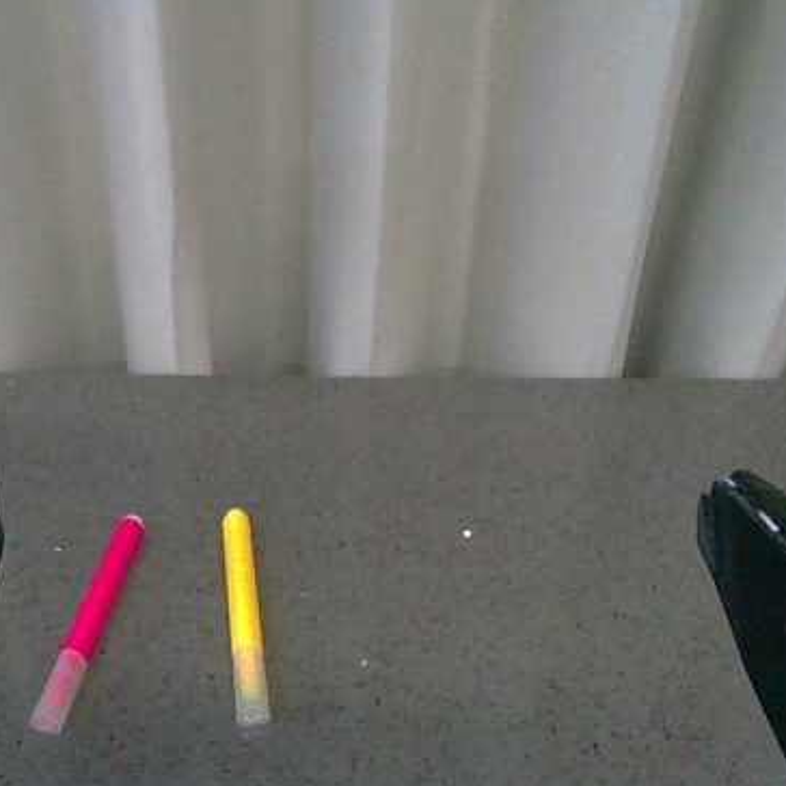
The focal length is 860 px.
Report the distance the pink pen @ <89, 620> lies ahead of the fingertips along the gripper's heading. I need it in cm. Around 21.8cm forward.
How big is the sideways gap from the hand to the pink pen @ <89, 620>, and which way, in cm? Estimate: 9.8cm to the left.
